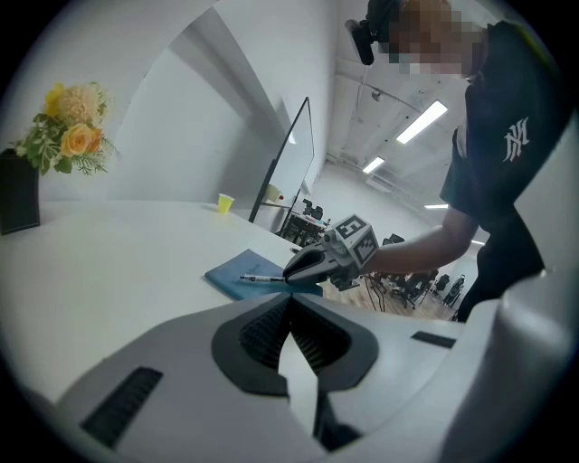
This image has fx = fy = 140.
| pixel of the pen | 262,279 |
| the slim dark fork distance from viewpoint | Not in the image. |
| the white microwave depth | Not visible. |
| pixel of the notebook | 237,269 |
